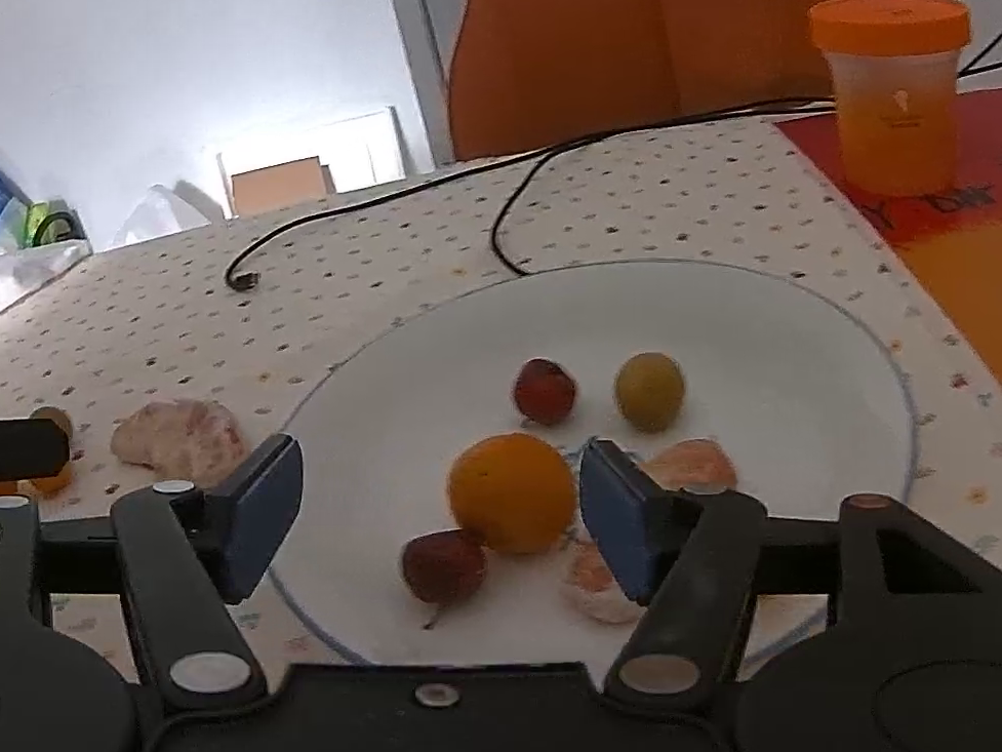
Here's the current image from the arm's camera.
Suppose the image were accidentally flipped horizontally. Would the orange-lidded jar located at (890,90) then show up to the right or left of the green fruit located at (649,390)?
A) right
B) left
B)
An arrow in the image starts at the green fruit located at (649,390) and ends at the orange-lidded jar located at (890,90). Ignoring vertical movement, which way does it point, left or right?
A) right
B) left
A)
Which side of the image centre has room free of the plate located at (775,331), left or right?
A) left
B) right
A)
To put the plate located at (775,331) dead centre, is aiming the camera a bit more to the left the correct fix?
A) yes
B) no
B)
